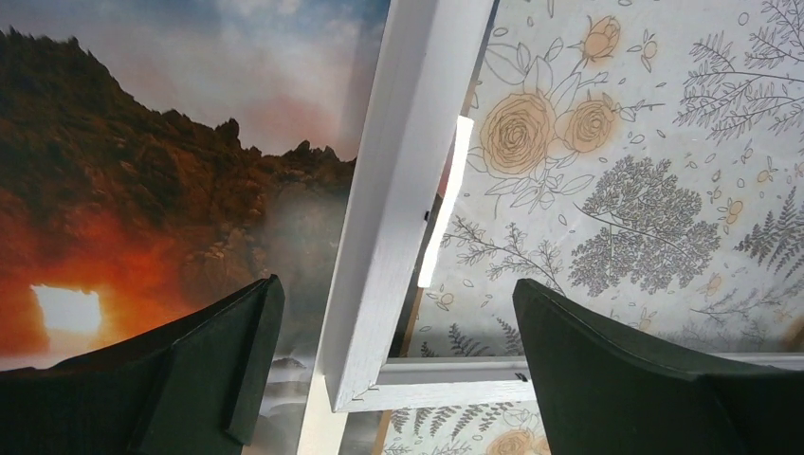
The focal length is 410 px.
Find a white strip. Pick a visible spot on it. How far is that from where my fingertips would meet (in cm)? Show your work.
Where the fingertips would meet: pixel (398, 283), depth ≈ 14.9 cm
White strip: pixel (453, 196), depth ≈ 19.7 cm
Forward = object depth − fingertip depth = 19.7 − 14.9 = 4.8 cm
Right of the fingertips ≈ 2.6 cm
Down from the fingertips ≈ -3.6 cm
Total distance = √(forward² + right² + down²) = √(4.8² + 2.6² + (-3.6)²) = 6.5 cm
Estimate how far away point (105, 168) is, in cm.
14.6
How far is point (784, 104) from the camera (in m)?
0.235
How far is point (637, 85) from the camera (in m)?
0.200
